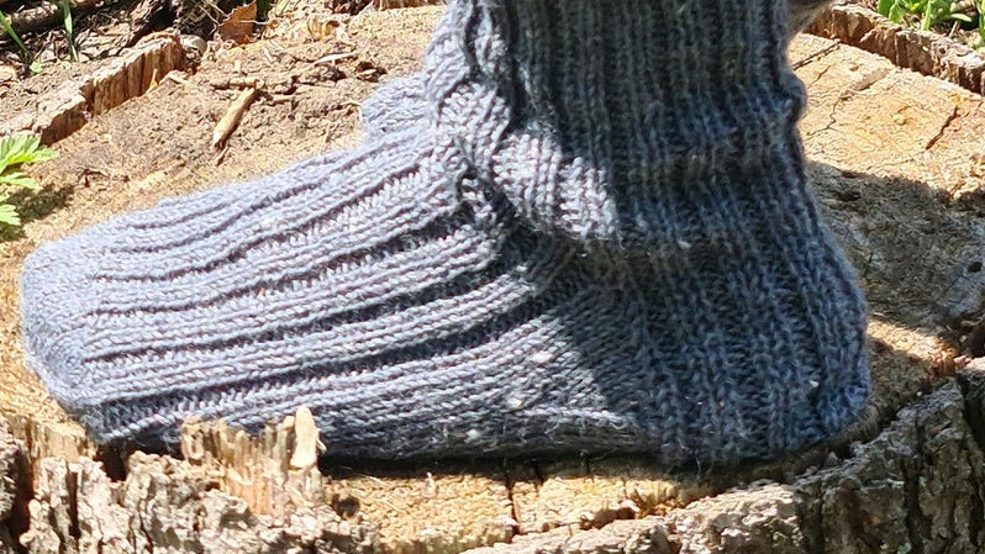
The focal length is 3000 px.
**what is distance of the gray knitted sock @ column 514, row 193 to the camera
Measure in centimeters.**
I'd estimate 85.1 cm.

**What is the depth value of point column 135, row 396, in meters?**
Roughly 0.860 m.

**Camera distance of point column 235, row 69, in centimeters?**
105.9 cm or so.

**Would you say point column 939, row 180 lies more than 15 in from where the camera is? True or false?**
True

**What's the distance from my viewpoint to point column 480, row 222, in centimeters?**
Somewhere near 87.1 cm.

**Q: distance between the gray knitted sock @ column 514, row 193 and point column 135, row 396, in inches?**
About 4.9 in apart.

